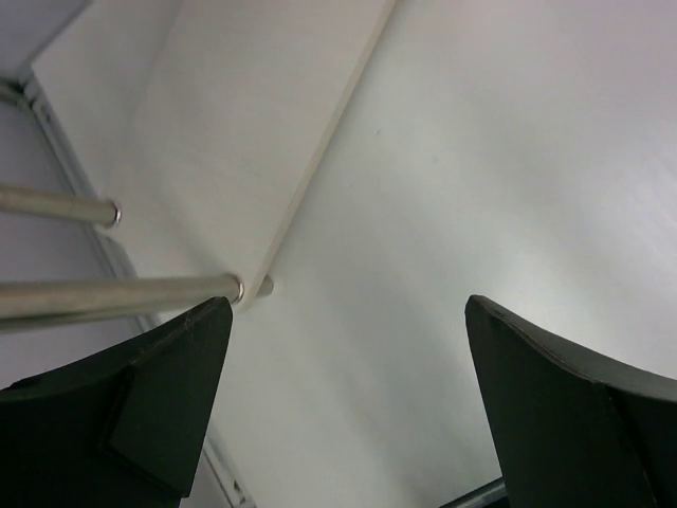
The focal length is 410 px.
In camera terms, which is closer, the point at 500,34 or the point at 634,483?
the point at 634,483

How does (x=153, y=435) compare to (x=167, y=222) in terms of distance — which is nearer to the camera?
(x=153, y=435)

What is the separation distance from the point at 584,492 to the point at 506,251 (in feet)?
1.04

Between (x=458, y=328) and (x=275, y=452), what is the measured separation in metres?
0.23

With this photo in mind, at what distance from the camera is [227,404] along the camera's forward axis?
447mm

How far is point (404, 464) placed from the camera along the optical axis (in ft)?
1.28

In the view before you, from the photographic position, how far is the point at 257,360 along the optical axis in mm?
439

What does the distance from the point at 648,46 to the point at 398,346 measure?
1.113 feet

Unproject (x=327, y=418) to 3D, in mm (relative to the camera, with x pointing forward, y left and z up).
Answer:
(414, 17, -165)

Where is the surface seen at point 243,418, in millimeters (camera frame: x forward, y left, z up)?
(441, 107, -176)

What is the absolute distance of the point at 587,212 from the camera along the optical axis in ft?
1.16

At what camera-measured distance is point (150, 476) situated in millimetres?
91

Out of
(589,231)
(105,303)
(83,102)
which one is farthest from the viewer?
(83,102)

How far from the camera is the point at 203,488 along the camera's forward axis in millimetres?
478

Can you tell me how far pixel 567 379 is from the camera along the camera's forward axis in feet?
0.26

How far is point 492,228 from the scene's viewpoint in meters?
0.38

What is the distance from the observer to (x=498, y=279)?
0.37 metres

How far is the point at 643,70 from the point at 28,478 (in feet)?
1.50

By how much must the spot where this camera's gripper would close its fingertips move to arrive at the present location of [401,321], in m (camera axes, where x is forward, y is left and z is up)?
(0.247, -0.054, -0.045)

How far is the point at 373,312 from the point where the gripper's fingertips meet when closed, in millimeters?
260

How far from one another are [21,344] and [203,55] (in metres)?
0.34

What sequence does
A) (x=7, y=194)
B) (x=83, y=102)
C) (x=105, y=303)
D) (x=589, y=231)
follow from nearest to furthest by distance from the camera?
(x=105, y=303) → (x=7, y=194) → (x=589, y=231) → (x=83, y=102)

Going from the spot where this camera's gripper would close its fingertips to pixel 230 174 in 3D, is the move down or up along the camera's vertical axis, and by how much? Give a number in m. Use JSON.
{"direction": "up", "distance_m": 0.094}

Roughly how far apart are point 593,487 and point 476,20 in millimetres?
417

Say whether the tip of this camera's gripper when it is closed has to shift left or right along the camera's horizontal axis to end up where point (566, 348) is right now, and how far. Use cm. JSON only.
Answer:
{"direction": "right", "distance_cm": 5.0}

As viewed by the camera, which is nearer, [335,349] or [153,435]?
[153,435]

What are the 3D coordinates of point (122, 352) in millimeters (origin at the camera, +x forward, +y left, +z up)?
(94, 51, -22)
